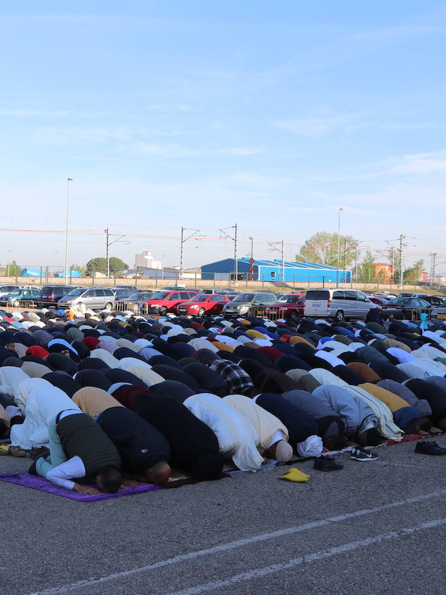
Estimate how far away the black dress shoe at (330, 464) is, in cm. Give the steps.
Edge pixels: (313, 463), (343, 465)
Real size across the line of sight ≈ 38.1 cm
Size in pixels = √((343 − 313)² + (465 − 463)²) = 30 px
Focal length ≈ 750 px
Distance = focal length × real size ÷ size in pixels = 750 × 38.1 ÷ 30 = 952.5 cm
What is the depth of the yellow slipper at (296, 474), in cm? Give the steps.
Edge pixels: (283, 473), (309, 479)
Real size across the line of sight ≈ 32.2 cm
Size in pixels = √((309 − 283)² + (479 − 473)²) = 27 px
Distance = focal length × real size ÷ size in pixels = 750 × 32.2 ÷ 27 = 894.4 cm
